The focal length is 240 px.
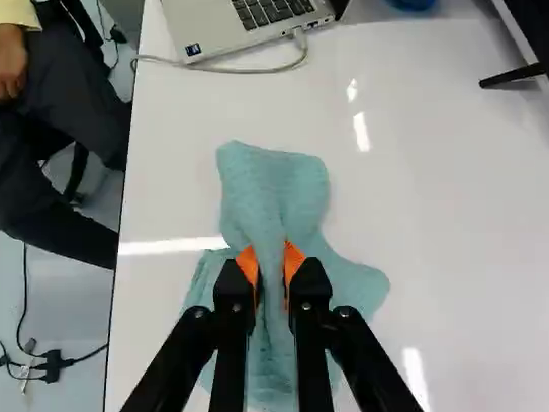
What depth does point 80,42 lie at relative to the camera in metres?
0.61

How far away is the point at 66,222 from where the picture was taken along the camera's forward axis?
2.062 feet

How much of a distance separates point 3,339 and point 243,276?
142.5 centimetres

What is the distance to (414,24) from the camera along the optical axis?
13.64 inches

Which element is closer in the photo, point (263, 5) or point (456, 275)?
point (456, 275)

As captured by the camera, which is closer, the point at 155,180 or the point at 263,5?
the point at 155,180

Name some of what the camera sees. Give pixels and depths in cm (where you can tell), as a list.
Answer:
- white table [421,220]: 25.4 cm
- green towel [280,184]
- open laptop [231,2]: 34.4 cm
- pale cable [241,69]

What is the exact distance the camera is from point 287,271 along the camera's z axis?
140mm

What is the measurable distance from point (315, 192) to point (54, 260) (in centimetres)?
128.8

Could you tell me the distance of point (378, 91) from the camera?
308 millimetres

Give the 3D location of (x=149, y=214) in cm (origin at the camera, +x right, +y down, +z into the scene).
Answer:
(-13.2, 0.8, 25.0)

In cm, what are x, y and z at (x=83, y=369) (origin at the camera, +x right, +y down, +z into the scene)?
(-72.9, 62.5, 87.8)

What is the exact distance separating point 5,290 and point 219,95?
4.474 feet

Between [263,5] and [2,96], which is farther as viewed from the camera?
[2,96]

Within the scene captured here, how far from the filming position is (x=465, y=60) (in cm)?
32.6

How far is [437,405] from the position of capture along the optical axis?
19.9 cm

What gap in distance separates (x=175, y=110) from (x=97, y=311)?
40.78 inches

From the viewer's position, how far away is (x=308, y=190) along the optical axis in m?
0.23
